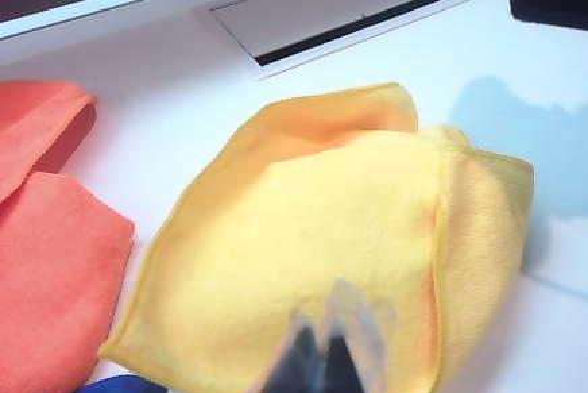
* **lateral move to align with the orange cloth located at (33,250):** Left by 18.1 cm.
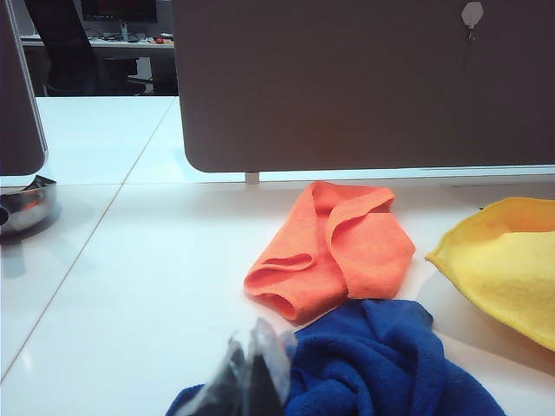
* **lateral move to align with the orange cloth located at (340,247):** Right by 6.5 cm.
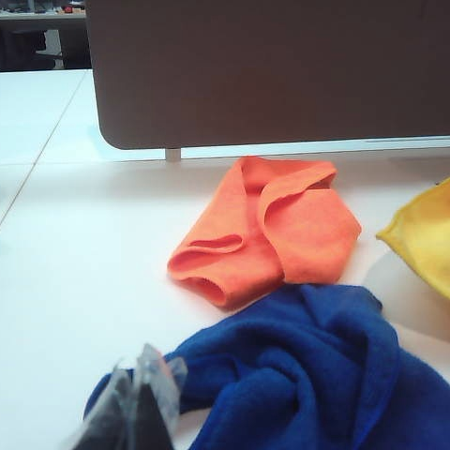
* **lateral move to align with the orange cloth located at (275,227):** Right by 10.2 cm.
